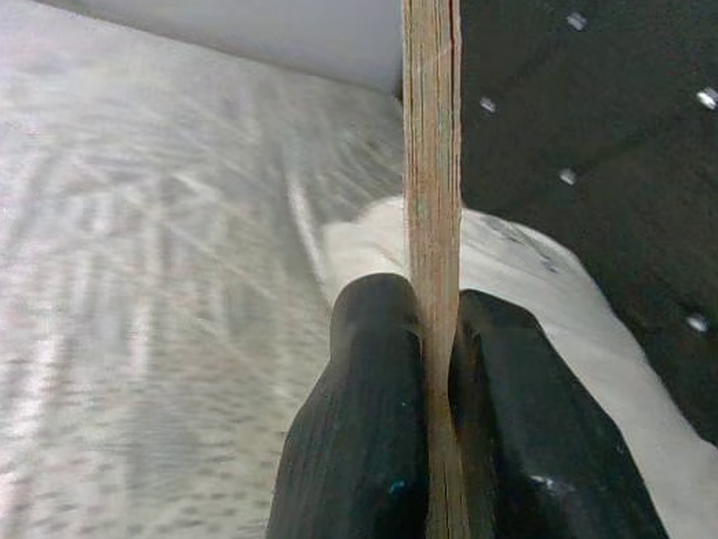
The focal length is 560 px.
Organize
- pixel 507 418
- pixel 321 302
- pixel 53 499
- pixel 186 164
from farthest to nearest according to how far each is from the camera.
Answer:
pixel 186 164, pixel 321 302, pixel 53 499, pixel 507 418

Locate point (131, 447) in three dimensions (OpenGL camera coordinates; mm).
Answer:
(-181, -142, -458)

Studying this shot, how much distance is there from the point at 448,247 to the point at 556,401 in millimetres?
37

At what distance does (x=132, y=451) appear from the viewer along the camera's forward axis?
455mm

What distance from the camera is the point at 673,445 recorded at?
416mm

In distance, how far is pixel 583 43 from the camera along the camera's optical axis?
0.760 m

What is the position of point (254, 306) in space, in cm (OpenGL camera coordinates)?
(-11.5, -4.1, -63.0)

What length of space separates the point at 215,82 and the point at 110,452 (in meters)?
0.780

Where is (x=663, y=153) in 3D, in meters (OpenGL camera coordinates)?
(0.355, 0.135, -0.627)

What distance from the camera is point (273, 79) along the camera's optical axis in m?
1.156

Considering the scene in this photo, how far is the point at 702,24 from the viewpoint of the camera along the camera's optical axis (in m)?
0.599

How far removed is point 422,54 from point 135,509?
42.4 cm

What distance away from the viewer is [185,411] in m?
0.498

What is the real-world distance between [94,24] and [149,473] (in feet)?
3.110

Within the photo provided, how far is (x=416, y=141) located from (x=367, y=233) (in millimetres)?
540

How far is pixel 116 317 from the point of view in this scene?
1.822 feet

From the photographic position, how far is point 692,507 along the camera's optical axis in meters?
0.375

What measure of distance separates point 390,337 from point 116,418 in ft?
1.513

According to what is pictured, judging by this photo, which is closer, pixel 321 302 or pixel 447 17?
pixel 447 17

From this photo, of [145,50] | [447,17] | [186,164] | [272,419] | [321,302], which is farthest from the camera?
[145,50]

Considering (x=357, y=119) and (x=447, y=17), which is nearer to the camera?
(x=447, y=17)

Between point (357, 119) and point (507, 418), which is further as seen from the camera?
point (357, 119)

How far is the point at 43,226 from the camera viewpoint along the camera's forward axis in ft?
2.045
